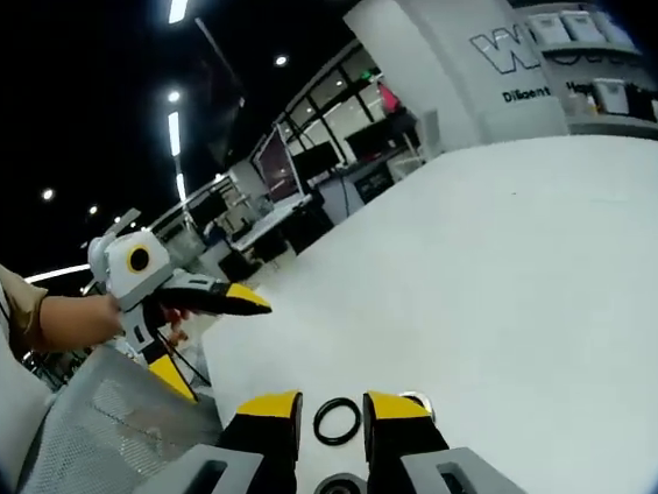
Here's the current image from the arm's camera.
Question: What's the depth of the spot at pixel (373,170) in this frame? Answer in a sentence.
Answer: From where the picture was taken, the spot at pixel (373,170) is about 2133 millimeters away.

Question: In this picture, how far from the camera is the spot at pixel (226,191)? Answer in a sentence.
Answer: The spot at pixel (226,191) appears at a camera distance of 4417 millimeters.

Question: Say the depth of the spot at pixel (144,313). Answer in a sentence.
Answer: From the viewpoint of this photo, the spot at pixel (144,313) is 197 millimeters away.

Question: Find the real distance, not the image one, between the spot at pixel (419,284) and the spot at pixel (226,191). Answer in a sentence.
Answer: The actual distance between the spot at pixel (419,284) and the spot at pixel (226,191) is close to 4763 millimeters.

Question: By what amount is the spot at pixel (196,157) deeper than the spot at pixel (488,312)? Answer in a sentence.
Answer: From the camera, the spot at pixel (196,157) is more distant than the spot at pixel (488,312) by 3431 millimeters.

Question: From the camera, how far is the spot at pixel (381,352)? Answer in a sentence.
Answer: Measured from the camera, the spot at pixel (381,352) is 229 millimeters away.

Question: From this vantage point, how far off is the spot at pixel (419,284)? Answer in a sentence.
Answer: The spot at pixel (419,284) is at a depth of 294 millimeters.

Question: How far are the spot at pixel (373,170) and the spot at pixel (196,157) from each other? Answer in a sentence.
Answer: The spot at pixel (373,170) and the spot at pixel (196,157) are 3191 millimeters apart.

